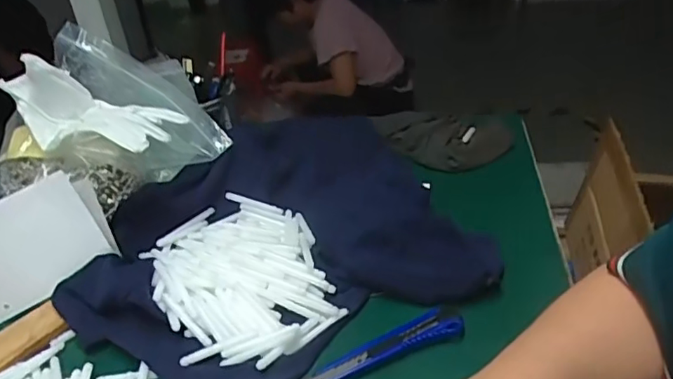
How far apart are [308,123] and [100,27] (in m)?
0.219

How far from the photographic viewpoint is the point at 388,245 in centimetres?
44.3

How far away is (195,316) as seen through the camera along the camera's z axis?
417 mm

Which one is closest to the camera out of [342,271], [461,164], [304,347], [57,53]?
[304,347]

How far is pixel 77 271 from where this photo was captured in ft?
1.499

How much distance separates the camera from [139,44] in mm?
2293

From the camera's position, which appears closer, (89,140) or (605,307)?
(605,307)

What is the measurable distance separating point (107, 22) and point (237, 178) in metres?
0.189

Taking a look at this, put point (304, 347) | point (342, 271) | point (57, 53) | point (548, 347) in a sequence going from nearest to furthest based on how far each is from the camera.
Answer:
point (548, 347)
point (304, 347)
point (342, 271)
point (57, 53)

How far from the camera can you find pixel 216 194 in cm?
51.7

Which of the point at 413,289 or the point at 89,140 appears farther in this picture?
the point at 89,140

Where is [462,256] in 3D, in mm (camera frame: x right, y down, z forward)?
(97, 52, 427)

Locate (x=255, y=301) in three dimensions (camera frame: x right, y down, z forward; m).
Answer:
(-0.060, 0.084, 0.418)

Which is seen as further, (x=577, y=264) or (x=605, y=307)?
(x=577, y=264)

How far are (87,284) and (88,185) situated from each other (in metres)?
0.079

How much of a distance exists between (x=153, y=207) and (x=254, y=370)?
0.193 meters

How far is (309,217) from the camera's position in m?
0.490

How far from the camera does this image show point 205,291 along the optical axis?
17.06 inches

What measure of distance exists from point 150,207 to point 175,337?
0.137 meters

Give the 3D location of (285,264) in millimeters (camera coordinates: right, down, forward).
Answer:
(-40, 59, 438)

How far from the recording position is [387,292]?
1.410 ft

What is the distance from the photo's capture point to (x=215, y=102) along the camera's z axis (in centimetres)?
54.7

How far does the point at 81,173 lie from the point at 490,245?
346 mm
